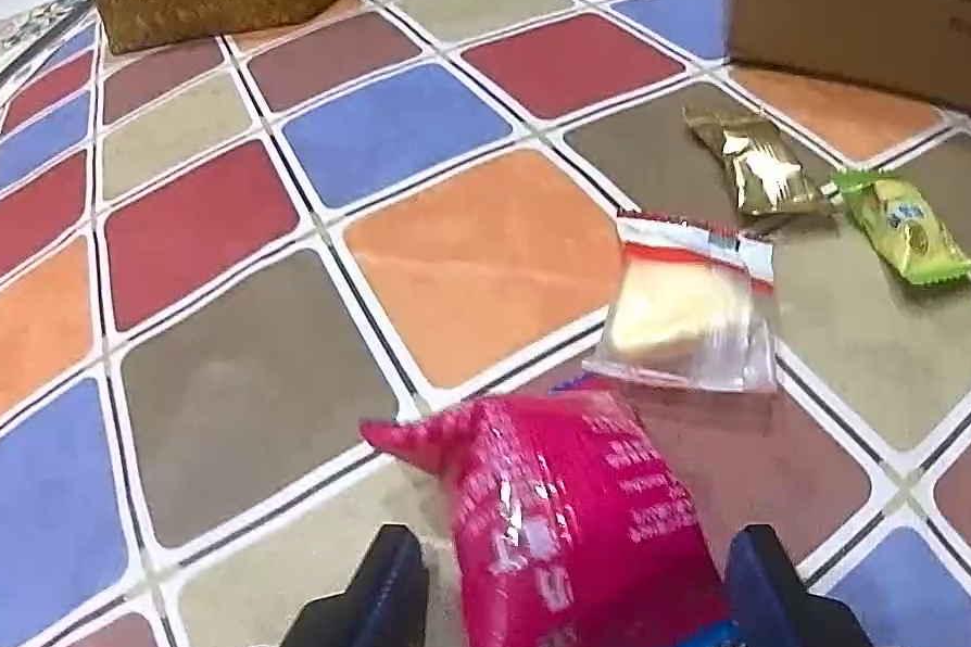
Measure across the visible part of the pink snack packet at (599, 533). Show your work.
Real size ≈ 3.9 cm
Opposite edges: (459, 586), (691, 499)
Size in the image = √((691 − 459)² + (586 − 499)²) = 248 px
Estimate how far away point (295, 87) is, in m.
0.237
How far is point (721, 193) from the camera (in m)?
0.188
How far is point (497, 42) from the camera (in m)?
0.249
